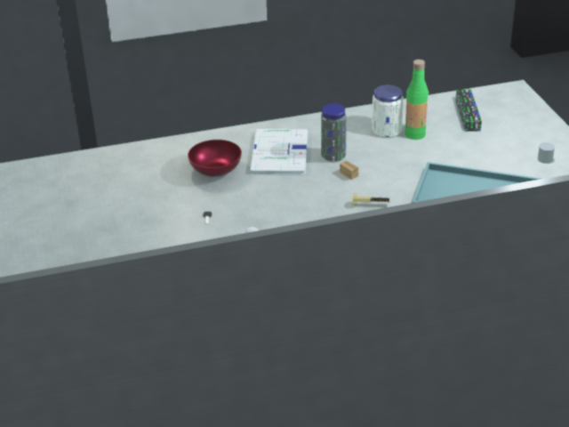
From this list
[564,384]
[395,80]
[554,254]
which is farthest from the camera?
[395,80]

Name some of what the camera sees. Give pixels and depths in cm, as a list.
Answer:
- bolt (368, 199): 267.3 cm
- bottle (416, 104): 287.6 cm

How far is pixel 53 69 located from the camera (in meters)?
5.221

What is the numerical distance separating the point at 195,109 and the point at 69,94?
2.115 feet

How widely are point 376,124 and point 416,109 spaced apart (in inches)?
5.00

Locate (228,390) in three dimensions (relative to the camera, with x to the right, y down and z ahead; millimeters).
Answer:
(-121, 385, 2253)

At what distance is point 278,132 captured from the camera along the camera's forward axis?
2968 millimetres

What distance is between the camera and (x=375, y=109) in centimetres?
292.0

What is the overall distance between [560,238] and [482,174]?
1.763ft

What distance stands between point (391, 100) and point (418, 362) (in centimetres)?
83.7

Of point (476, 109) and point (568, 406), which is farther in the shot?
point (476, 109)

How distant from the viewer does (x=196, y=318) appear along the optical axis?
2115mm

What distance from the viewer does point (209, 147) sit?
113.20 inches

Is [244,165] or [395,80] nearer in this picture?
[244,165]

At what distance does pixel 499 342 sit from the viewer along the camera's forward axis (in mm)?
2398

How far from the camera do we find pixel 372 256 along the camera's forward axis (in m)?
2.146

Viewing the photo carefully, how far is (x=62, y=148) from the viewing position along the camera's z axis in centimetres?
460.3

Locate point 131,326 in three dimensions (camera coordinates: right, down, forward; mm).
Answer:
(-309, 226, 2081)
